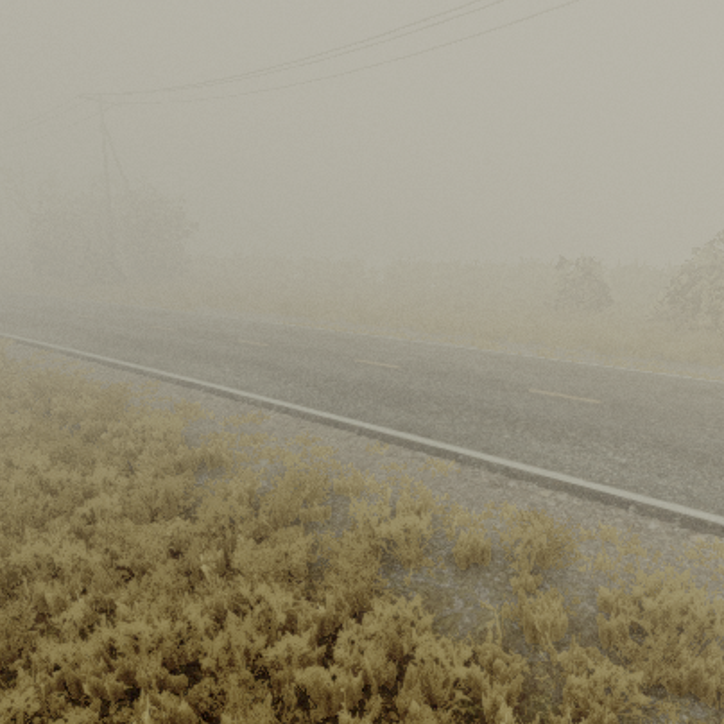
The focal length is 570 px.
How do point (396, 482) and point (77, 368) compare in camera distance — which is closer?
point (396, 482)

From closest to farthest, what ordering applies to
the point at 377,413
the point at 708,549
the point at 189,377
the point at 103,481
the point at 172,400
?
the point at 708,549, the point at 103,481, the point at 377,413, the point at 172,400, the point at 189,377

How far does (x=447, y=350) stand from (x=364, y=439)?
23.4ft

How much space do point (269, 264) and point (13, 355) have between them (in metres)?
27.3

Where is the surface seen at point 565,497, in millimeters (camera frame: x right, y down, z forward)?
(2917, 1970, 8182)

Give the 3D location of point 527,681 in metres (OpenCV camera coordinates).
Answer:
(1.50, 2.90, 4.96)

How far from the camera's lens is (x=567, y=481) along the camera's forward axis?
8.45 meters

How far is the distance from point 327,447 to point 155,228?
35.0 meters

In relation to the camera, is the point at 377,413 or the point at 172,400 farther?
the point at 172,400

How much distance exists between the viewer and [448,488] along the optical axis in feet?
28.2

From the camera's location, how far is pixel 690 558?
21.9 ft

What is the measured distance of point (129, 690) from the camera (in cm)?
496

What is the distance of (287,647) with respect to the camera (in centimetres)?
503

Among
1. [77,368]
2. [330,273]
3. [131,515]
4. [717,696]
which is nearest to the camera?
[717,696]

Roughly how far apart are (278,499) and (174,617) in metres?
2.35

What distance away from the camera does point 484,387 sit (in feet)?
42.2

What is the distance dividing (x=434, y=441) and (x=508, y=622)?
4.59m

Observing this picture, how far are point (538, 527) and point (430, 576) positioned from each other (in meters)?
1.34

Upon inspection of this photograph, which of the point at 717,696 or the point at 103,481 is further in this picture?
the point at 103,481

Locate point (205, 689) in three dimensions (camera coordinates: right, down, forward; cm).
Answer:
(-135, 282, 463)

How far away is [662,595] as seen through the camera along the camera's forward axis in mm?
5149
